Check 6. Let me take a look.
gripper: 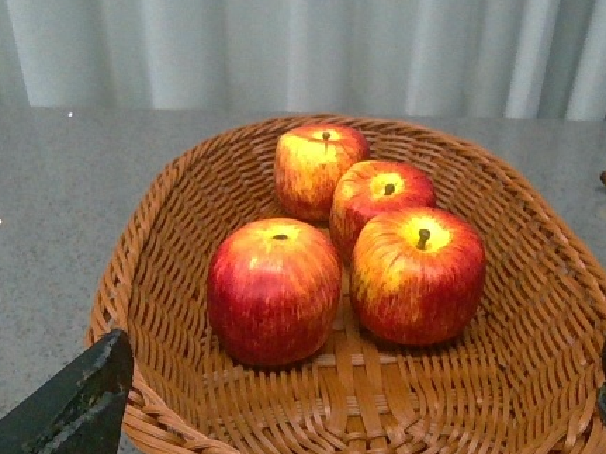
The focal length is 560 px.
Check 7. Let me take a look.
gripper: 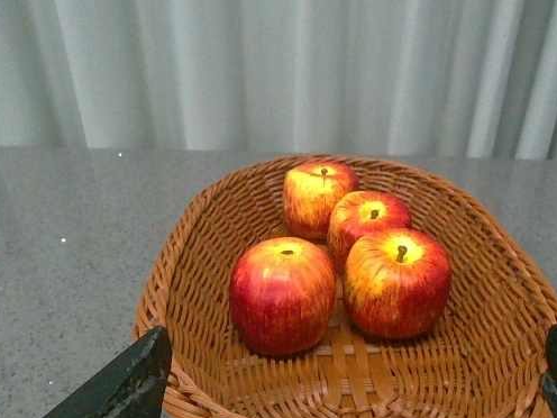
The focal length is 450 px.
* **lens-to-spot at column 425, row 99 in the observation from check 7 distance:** 645 mm.
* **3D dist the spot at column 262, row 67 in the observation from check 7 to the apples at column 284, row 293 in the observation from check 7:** 486 mm.
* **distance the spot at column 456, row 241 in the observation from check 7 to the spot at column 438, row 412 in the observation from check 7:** 155 mm.
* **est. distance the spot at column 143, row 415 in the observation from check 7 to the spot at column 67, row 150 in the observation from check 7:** 691 mm.
